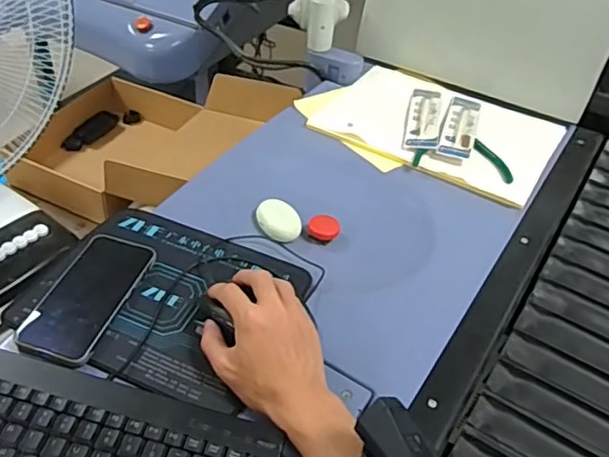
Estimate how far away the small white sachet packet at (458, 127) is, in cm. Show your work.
Edge pixels: (466, 98), (452, 158)
Real span across the line of sight ≈ 9.0 cm
Span in the image = √((466 - 452)² + (158 - 98)²) = 62 px
Focal length ≈ 560 px
Depth = focal length · real span / span in the image = 560 · 9.0 / 62 = 81.3 cm
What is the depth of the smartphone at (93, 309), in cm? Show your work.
Edge pixels: (122, 240), (44, 358)
Real span across the line of sight ≈ 14.0 cm
Span in the image = √((122 - 44)² + (358 - 240)²) = 141 px
Depth = focal length · real span / span in the image = 560 · 14.0 / 141 = 55.6 cm
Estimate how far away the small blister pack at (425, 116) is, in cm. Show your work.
Edge pixels: (427, 89), (417, 150)
Real span across the line of sight ≈ 9.1 cm
Span in the image = √((427 - 417)² + (150 - 89)²) = 62 px
Depth = focal length · real span / span in the image = 560 · 9.1 / 62 = 82.2 cm
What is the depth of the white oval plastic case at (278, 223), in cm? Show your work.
Edge pixels: (254, 220), (301, 220)
Real span across the line of sight ≈ 5.8 cm
Span in the image = 301 - 254 = 47 px
Depth = focal length · real span / span in the image = 560 · 5.8 / 47 = 69.1 cm
